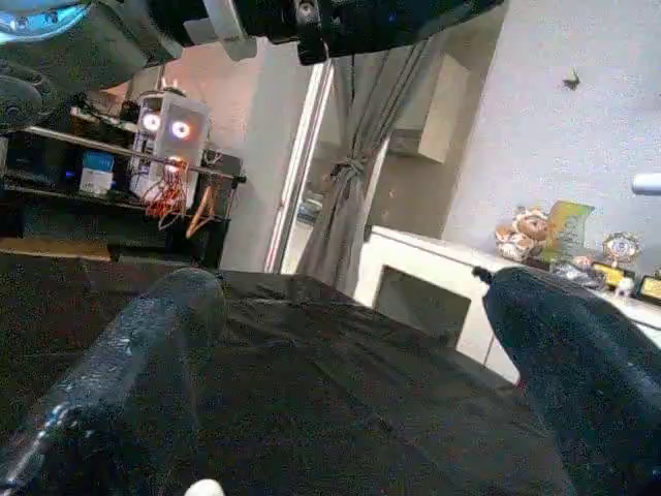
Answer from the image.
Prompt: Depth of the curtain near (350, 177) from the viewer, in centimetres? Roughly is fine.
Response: 131cm

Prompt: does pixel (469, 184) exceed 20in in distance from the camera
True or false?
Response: true

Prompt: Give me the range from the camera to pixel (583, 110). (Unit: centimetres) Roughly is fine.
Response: 91cm

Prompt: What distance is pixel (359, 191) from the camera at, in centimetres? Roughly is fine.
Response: 130cm

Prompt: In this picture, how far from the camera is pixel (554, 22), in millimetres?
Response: 1005mm

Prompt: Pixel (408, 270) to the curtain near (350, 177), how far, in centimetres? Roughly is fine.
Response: 52cm

